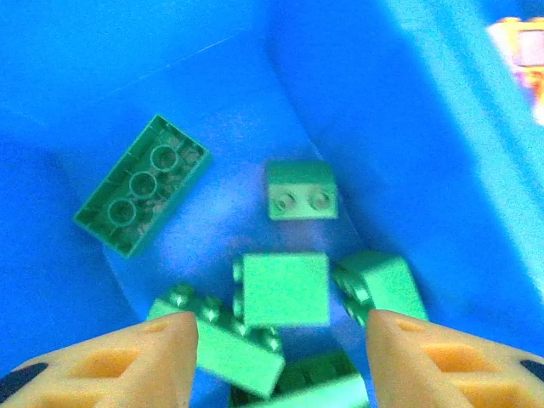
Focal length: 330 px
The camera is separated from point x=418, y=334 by 3 in.
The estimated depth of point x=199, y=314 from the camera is 6 in.
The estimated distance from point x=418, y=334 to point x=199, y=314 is 4 in.
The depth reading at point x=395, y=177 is 5 in.
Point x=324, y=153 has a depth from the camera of 7 in.
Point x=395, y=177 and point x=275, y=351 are 4 in apart.
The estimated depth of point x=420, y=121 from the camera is 4 in.
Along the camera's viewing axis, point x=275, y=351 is 6 in out.
